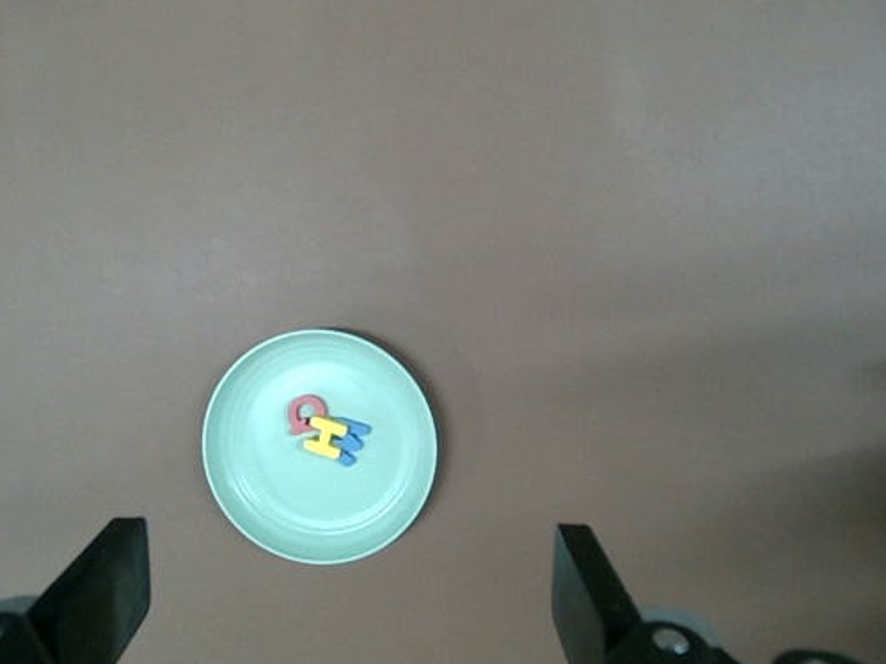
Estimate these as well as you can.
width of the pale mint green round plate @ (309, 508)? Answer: 7.8 inches.
